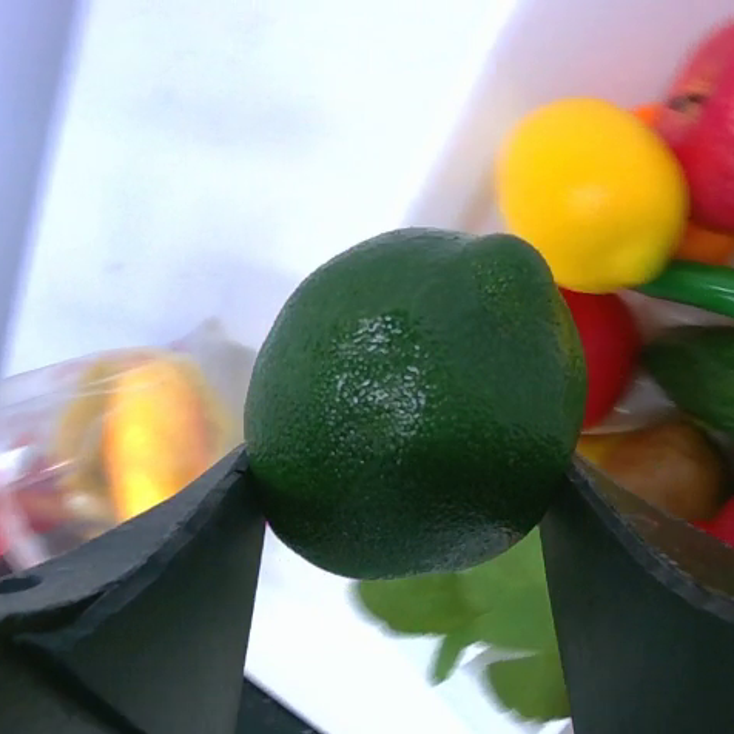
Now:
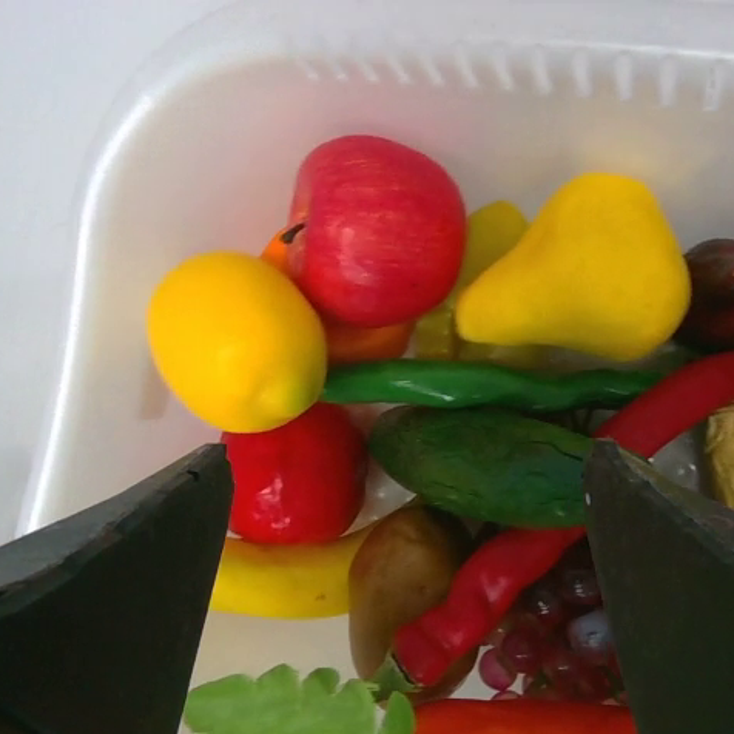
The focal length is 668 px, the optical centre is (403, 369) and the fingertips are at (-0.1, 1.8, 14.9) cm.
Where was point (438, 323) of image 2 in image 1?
out of view
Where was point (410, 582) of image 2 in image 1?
[672, 492]
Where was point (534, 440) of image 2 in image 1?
out of view
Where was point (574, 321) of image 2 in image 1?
out of view
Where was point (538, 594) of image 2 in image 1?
out of view
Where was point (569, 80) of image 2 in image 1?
out of view
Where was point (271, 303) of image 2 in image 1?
[653, 164]
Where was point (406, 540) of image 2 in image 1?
[678, 452]
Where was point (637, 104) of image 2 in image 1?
out of view
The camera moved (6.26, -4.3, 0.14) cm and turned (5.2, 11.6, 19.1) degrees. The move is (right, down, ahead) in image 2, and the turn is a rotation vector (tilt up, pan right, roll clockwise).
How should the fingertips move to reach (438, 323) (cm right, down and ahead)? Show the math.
In image 1: out of view, so can't triangulate
Depth by eye ≈ 30.0 cm
Right of the camera = (x - centre x) × depth / focal length = (438 - 403) × 30.0 / 668 = 1.6 cm
Down from the camera = (y - centre y) × depth / focal length = (323 - 369) × 30.0 / 668 = -2.1 cm
From the fingertips = (right, down, depth) - fingertips = (1.6, -2.1, 30.0) - (-0.1, 1.8, 14.9) = (1.7, -3.9, 15.1) cm
If I closed now, would that point be between the fingertips? no
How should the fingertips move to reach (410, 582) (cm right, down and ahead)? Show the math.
In image 1: (672, 492)
Lens distortion: small
Without the rotation = (672, 492) rotated by (-5.2, -11.6, -19.1) degrees = (563, 476)
Disparity in x = 563 - 410 = 153 px
Pixels from centre = 563 - 403 = 160 px
Depth = (focal length × move right - pixels from centre × move ahead) / disparity = (668 × 6.26 - 160 × 0.14) / 153 = (4181.68 - 22.4) / 153 = 4159.28 / 153 = 27.2 cm
Right of the camera = (x - centre x) × depth / focal length = (410 - 403) × 27.2 / 668 = 0.3 cm
Down from the camera = (y - centre y) × depth / focal length = (582 - 369) × 27.2 / 668 = 8.7 cm
From the fingertips = (right, down, depth) - fingertips = (0.3, 8.7, 27.2) - (-0.1, 1.8, 14.9) = (0.4, 6.9, 12.3) cm
If I closed now, would that point be between the fingertips? no
